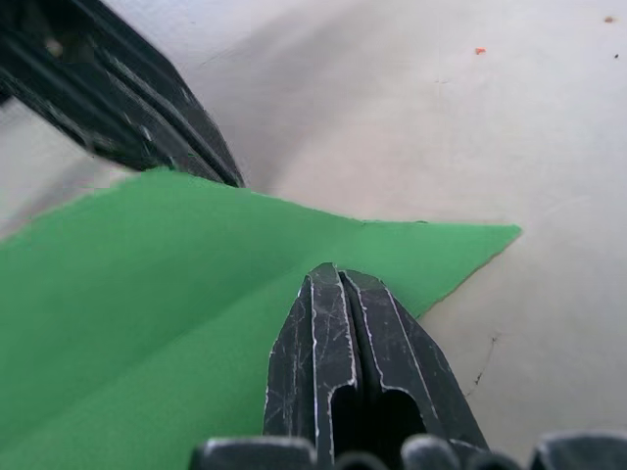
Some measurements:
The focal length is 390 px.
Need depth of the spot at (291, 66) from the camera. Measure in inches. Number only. 7.1
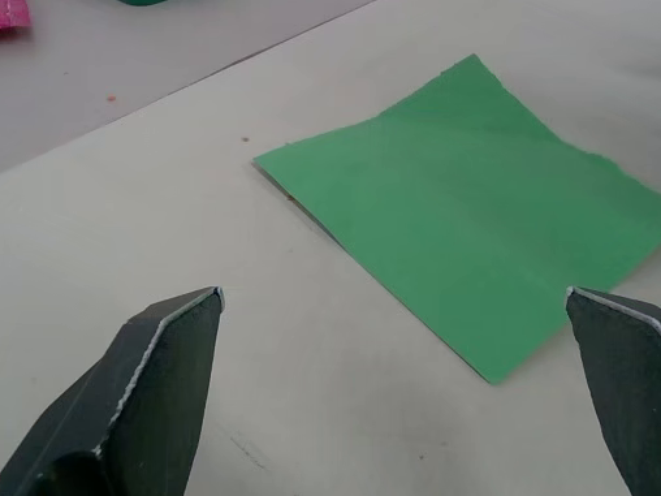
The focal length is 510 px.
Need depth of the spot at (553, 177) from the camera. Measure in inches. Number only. 10.0
